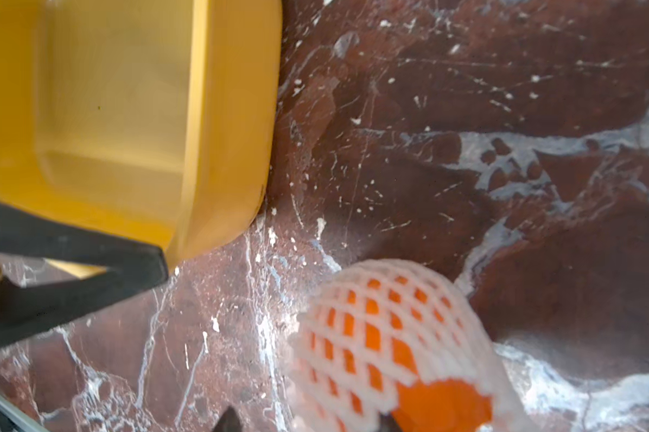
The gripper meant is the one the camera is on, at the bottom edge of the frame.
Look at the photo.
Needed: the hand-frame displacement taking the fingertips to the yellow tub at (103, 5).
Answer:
Left 5.1 in, up 3.8 in, forward 8.0 in
